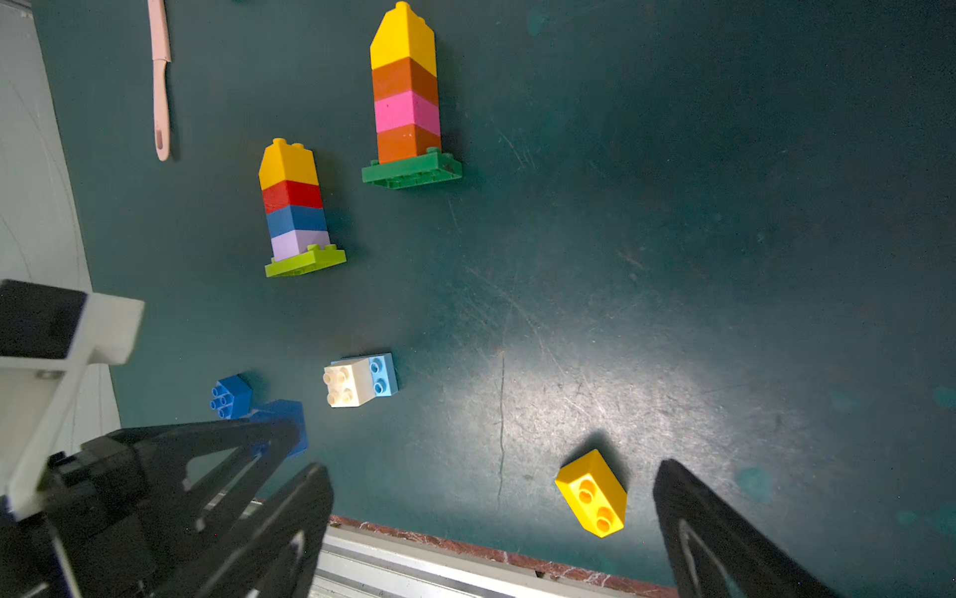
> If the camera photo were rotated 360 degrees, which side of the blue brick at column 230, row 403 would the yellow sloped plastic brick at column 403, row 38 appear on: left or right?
right
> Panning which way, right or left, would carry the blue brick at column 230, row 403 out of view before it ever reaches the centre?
right
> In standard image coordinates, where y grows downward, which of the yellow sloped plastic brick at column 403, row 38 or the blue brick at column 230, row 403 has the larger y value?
the blue brick
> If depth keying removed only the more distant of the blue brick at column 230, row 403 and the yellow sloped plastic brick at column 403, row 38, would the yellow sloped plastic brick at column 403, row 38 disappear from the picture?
no
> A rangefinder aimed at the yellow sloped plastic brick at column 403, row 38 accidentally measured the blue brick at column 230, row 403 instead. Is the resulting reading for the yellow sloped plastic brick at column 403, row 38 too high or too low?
too high
